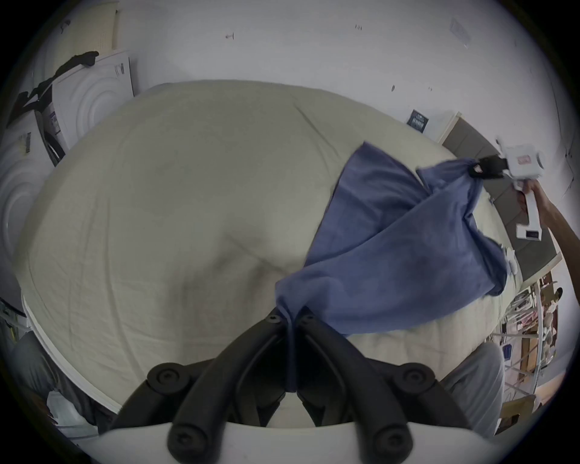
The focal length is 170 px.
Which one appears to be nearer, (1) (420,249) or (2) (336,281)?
(2) (336,281)

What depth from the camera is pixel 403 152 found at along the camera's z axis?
1.288ft

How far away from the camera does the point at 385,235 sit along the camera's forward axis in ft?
0.571

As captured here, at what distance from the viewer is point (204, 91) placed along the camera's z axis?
1.233 feet

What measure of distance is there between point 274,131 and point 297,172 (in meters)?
0.118

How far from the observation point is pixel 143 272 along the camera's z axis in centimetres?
11.9

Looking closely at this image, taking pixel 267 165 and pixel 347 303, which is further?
pixel 267 165

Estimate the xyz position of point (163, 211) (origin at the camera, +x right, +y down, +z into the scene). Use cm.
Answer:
(-13.8, -2.3, 15.4)

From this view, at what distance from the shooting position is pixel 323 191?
216mm

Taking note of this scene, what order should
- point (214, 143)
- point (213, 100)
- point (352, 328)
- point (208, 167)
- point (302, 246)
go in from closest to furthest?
point (352, 328) → point (302, 246) → point (208, 167) → point (214, 143) → point (213, 100)

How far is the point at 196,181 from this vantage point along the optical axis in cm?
18.3

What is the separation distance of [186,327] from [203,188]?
0.148 meters

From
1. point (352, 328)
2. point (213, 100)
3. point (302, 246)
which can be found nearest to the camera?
point (352, 328)

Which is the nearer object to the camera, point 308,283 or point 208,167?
point 308,283

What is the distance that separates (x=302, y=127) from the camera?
30.7cm

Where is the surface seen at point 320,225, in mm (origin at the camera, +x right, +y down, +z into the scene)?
(33, -8, 186)

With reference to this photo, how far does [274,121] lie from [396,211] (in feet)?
0.911

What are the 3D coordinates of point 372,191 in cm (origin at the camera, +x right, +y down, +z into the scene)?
(11.5, -5.8, 21.9)

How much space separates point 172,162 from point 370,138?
43.3 centimetres

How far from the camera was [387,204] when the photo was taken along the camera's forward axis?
20.9cm

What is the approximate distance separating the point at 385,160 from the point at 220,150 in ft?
0.957

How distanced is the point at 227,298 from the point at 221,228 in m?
0.067

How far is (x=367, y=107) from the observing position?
2.131 feet
